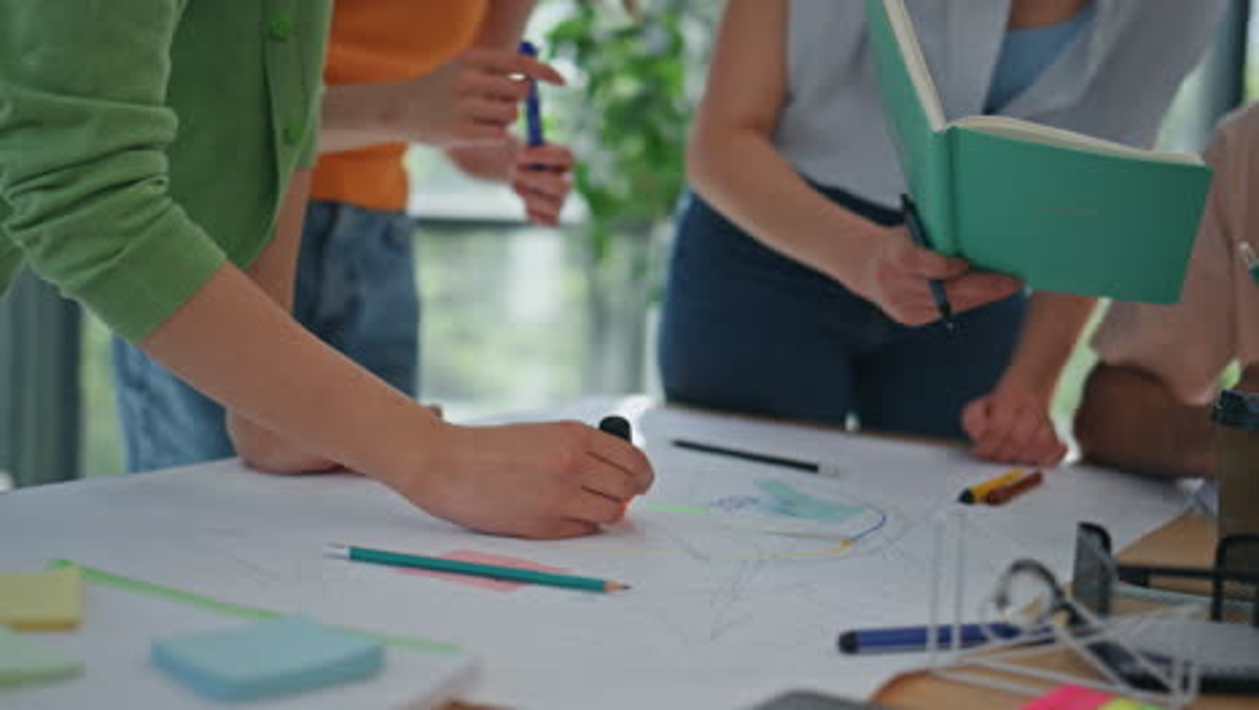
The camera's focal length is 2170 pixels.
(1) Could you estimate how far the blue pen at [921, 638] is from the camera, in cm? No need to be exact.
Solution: 111 cm
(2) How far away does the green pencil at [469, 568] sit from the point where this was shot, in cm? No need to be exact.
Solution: 120 cm
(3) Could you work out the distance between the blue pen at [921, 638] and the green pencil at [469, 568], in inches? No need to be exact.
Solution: 10 in
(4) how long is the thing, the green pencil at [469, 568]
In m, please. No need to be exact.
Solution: 0.17 m
